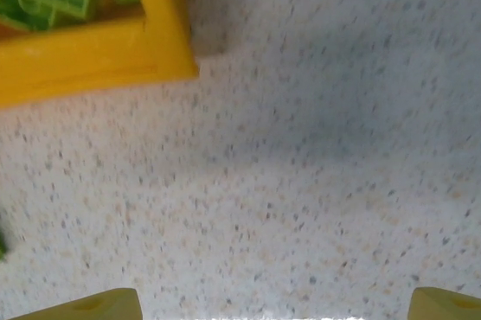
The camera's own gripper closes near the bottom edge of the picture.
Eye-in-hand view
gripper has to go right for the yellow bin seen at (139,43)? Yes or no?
No.
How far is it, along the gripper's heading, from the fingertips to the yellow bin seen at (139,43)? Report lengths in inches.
Looks like 3.1in.
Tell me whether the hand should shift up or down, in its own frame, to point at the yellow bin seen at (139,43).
Move up.
